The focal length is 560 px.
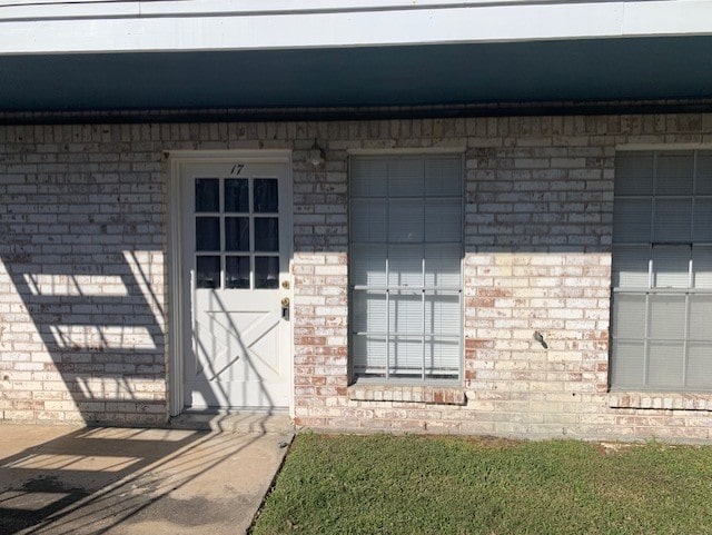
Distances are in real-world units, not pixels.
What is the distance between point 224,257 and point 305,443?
1708mm

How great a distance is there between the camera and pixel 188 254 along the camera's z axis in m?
4.91

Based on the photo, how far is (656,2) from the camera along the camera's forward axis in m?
2.66

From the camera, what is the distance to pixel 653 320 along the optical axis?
15.0 feet

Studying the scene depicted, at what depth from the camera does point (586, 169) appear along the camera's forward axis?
440 cm

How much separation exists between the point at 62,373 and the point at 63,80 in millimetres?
2525

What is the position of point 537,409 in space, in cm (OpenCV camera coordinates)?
(146, 114, 453)

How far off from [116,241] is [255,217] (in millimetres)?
1172

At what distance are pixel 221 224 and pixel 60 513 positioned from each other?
2.45 m

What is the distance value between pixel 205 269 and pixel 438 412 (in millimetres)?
2327

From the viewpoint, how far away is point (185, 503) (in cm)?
353

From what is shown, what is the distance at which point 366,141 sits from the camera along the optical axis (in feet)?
14.9

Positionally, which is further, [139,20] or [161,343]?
[161,343]

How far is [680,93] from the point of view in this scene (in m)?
4.11

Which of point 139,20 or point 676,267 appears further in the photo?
point 676,267

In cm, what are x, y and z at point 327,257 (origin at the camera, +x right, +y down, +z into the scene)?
(-23, -8, 461)

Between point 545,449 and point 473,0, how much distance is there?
3.17 m

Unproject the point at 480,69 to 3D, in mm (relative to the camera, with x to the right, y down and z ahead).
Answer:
(742, -1184, 3377)

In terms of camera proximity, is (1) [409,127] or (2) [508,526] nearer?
(2) [508,526]

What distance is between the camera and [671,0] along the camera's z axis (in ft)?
8.72

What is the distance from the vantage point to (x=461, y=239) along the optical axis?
4.64m
